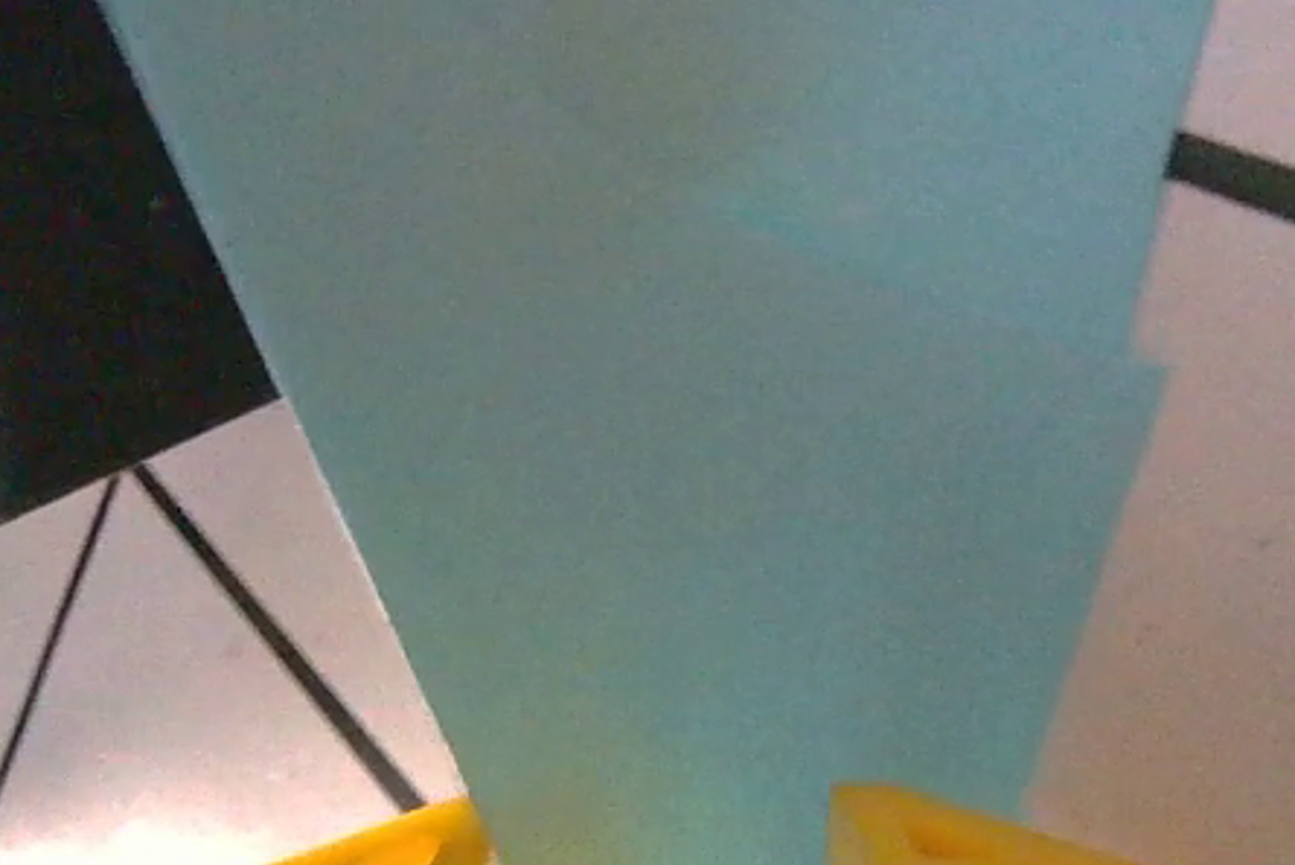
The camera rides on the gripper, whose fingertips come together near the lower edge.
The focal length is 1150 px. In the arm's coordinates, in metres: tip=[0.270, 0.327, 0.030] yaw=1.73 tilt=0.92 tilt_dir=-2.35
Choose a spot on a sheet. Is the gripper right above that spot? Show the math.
Sheet: at (702, 298)
Spot straight below the gripper: (772, 832)
Error right in the image ≈ -0.001 m
Error up in the image ≈ 0.050 m
Image right, in the arm's axes = (cos(yaw), sin(yaw)) = (cos(1.73), sin(1.73)) = (-0.159, 0.987)
Image up, in the arm's axes = (-sin(yaw), cos(yaw)) = (-0.987, -0.159)
Move = error right · image right + error up · image up = -0.001 · (-0.159, 0.987) + 0.050 · (-0.987, -0.159) = (-0.049, -0.009) m
Goal = tip + move = (0.270, 0.327) + (-0.049, -0.009) = (0.221, 0.318) m
Distance to move = √((-0.049)² + (-0.009)²) = 0.050 m
Lined up (within 0.02 m)? 0.050 ≥ 0.02, so no
